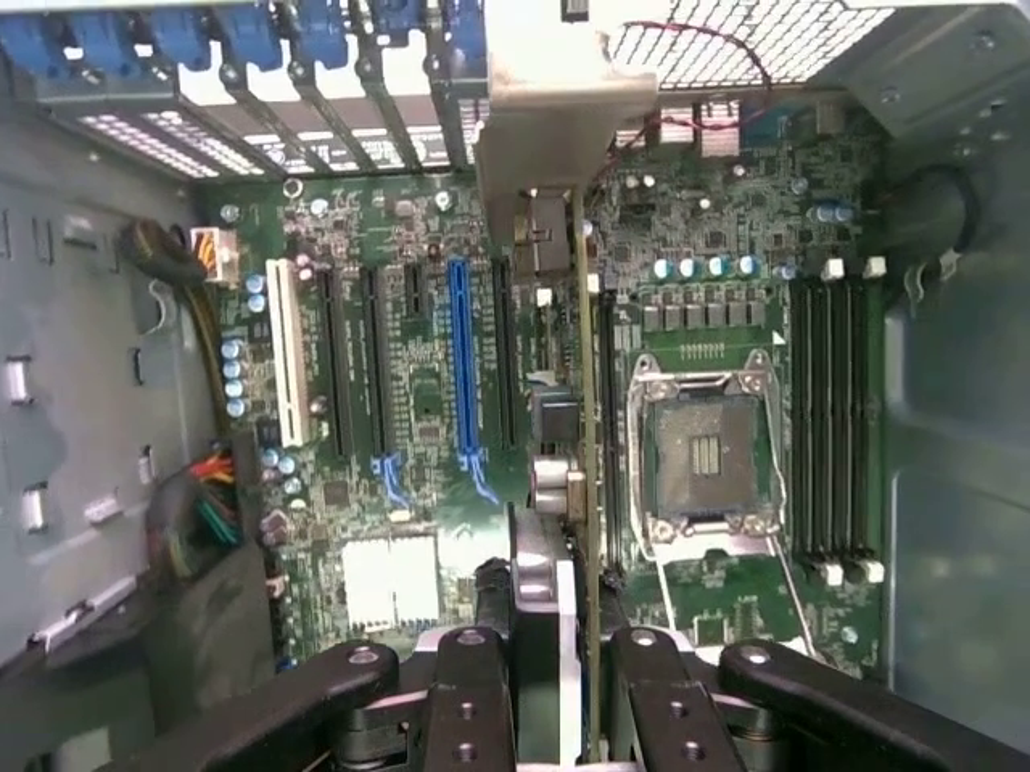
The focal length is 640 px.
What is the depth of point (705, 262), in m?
0.30
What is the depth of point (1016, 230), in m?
0.23
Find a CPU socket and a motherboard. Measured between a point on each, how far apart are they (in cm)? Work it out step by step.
CPU socket: pixel (702, 430), depth ≈ 30.9 cm
Motherboard: pixel (391, 349), depth ≈ 30.3 cm
Offset across the image ≈ 15.5 cm
Depth offset = 30.9 - 30.3 = 0.6 cm
Distance = sqrt(offset across the image^2 + depth offset^2) = sqrt(15.5^2 + 0.6^2) = 15.5 cm
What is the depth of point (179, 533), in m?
0.24
